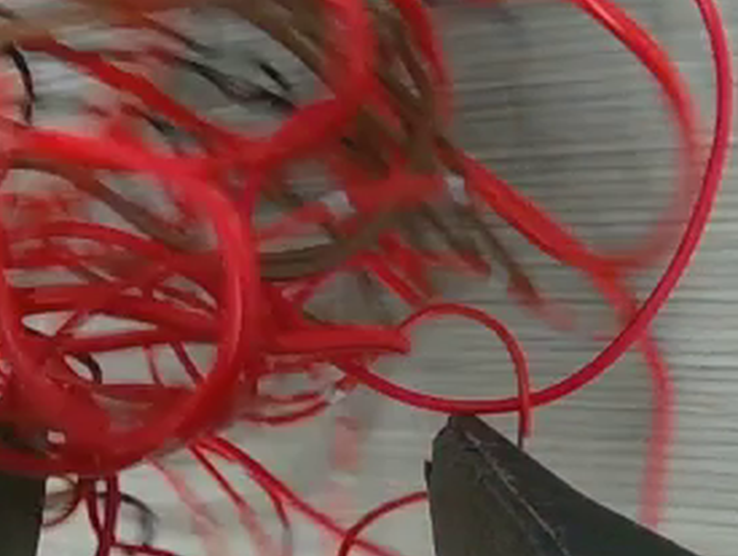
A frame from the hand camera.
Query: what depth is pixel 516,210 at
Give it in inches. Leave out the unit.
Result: 7.2
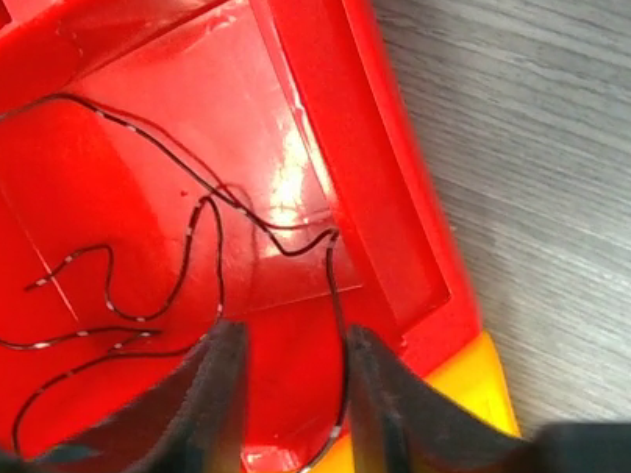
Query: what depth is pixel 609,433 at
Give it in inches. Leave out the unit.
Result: 1.4
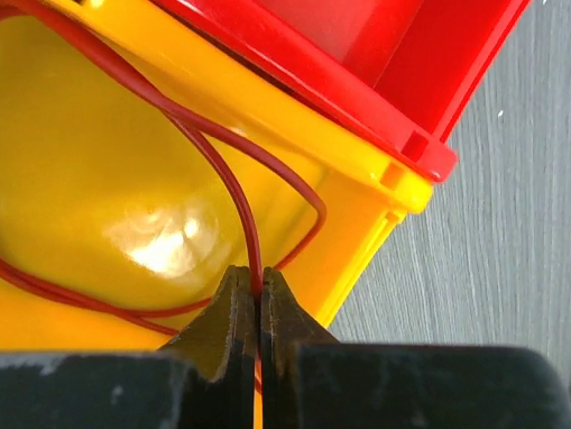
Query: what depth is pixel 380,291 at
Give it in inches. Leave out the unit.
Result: 9.8
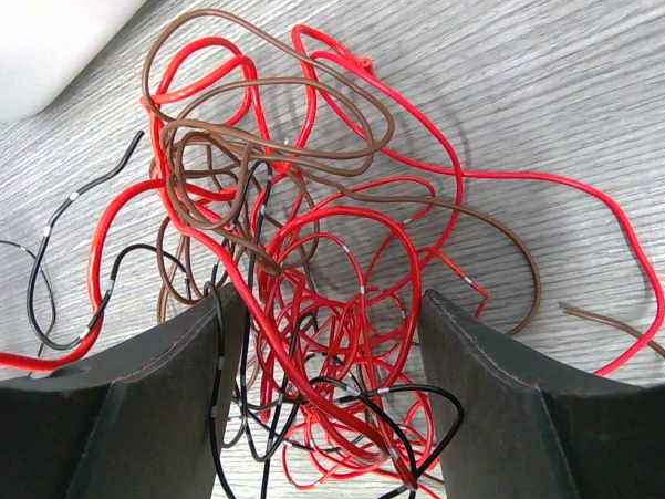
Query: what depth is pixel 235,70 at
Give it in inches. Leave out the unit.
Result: 6.8
